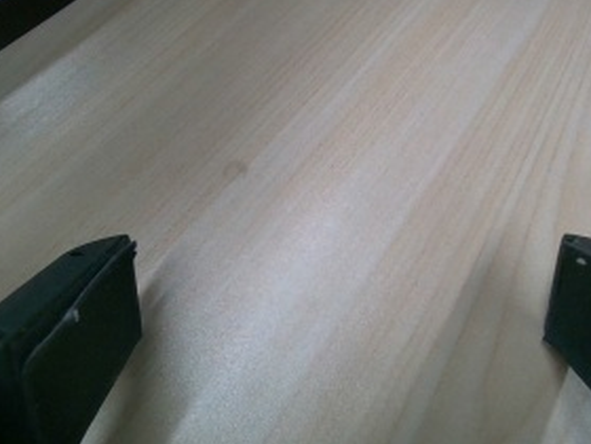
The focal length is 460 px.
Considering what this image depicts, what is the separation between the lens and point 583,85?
0.134 m

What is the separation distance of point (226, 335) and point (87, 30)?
10.6 centimetres

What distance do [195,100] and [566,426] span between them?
118 millimetres

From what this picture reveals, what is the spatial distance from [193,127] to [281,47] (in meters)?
0.039

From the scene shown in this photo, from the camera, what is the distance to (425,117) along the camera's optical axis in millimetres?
127

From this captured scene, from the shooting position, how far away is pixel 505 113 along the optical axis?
0.128m

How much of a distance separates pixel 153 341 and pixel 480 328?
0.071m

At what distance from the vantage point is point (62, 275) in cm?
7.0

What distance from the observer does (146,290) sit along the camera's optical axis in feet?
0.338

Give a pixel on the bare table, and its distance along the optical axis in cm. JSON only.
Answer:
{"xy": [326, 163], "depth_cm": 12.0}

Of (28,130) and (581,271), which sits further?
(28,130)

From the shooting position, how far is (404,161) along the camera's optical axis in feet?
0.394

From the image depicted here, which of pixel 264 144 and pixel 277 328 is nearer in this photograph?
pixel 277 328

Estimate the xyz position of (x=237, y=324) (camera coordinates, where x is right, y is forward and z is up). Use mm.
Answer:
(-13, 100, -22)

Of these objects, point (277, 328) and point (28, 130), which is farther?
point (28, 130)

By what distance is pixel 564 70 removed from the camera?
136mm

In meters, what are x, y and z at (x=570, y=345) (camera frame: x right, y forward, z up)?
(0.051, 0.084, -0.023)

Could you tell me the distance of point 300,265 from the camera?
0.106 m
